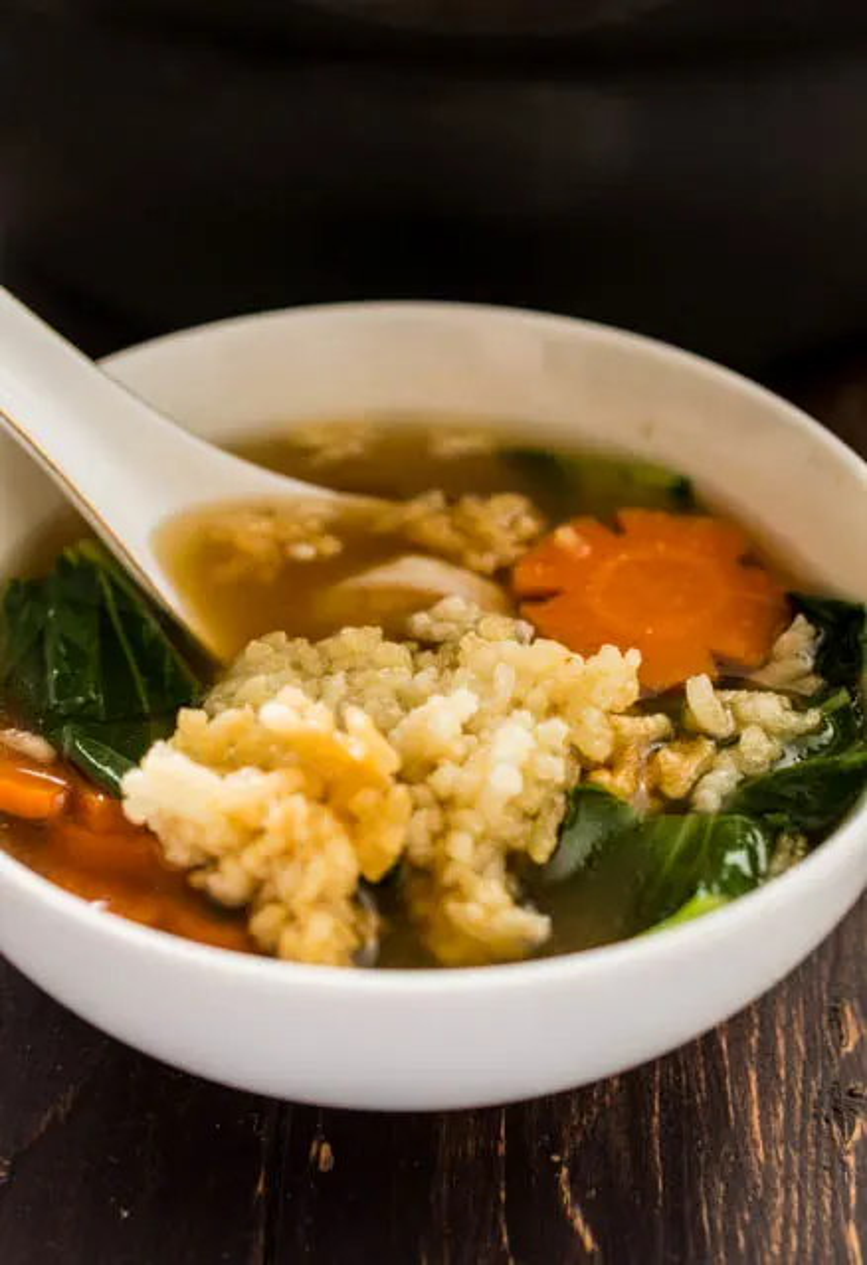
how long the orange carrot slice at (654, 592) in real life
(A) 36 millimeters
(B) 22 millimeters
A
